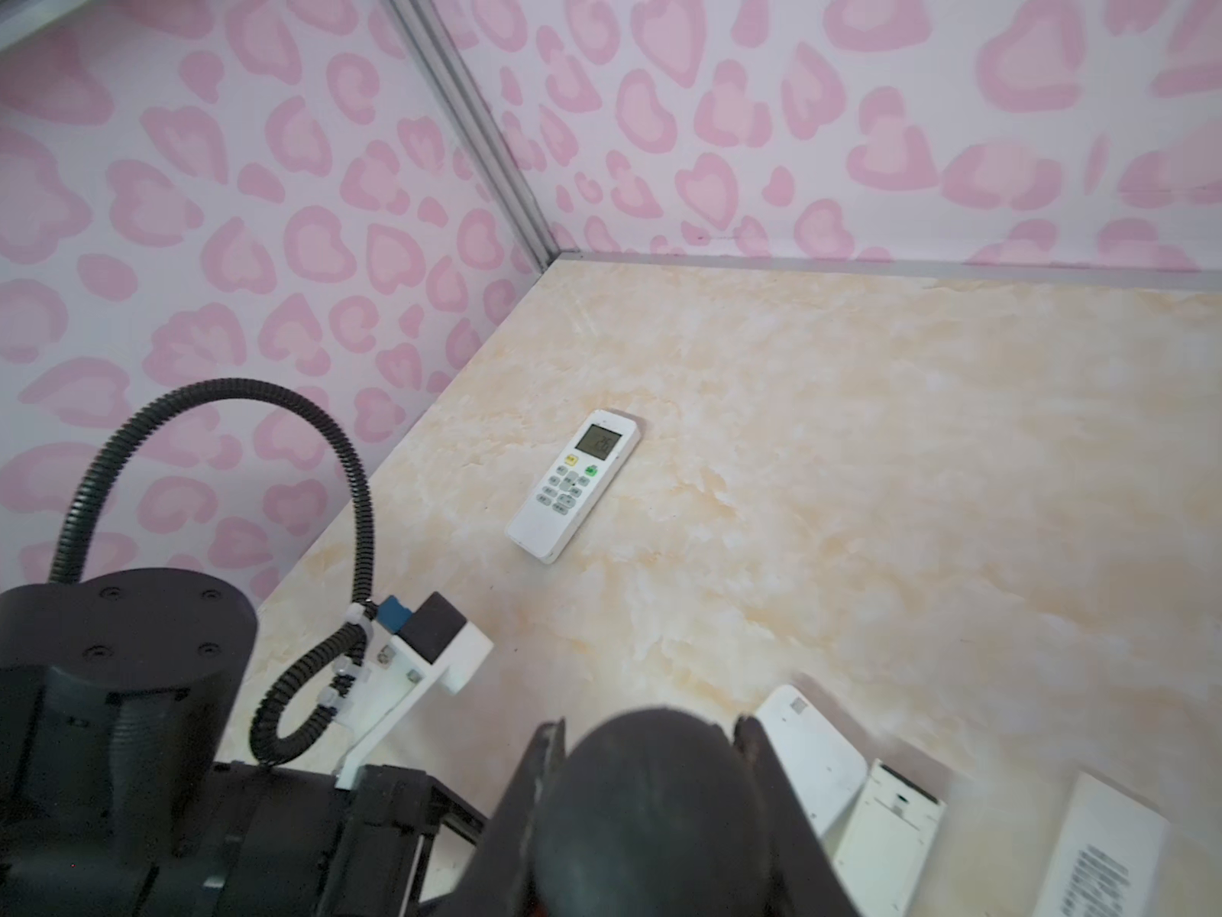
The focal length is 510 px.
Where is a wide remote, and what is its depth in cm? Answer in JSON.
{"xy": [571, 485], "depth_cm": 41.8}
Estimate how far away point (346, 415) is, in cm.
61.1
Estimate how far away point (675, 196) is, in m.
0.55
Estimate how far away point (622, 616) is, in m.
0.35
